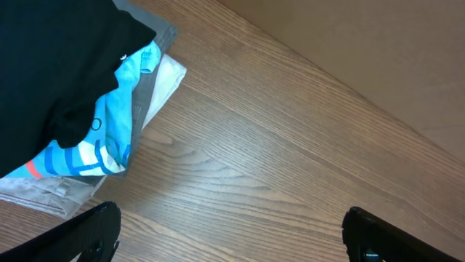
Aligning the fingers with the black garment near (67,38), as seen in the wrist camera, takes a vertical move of 54 mm up.
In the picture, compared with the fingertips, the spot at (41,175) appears higher.
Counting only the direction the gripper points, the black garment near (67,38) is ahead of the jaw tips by 166 mm.
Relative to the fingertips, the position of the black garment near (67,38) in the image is higher.
